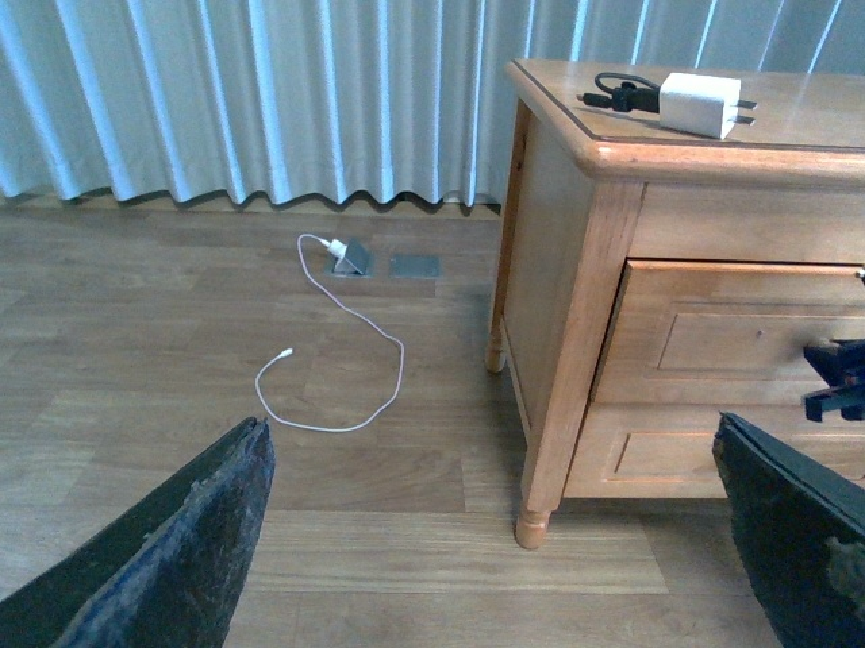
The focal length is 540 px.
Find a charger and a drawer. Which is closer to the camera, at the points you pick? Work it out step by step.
Charger: at (698, 104), depth: about 36.7 cm
Drawer: at (707, 334), depth: about 47.5 cm
Compare the depths: 36.7 < 47.5
Closer to the camera: charger
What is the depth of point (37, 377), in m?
0.94
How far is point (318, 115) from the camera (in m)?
1.46
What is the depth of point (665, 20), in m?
1.29
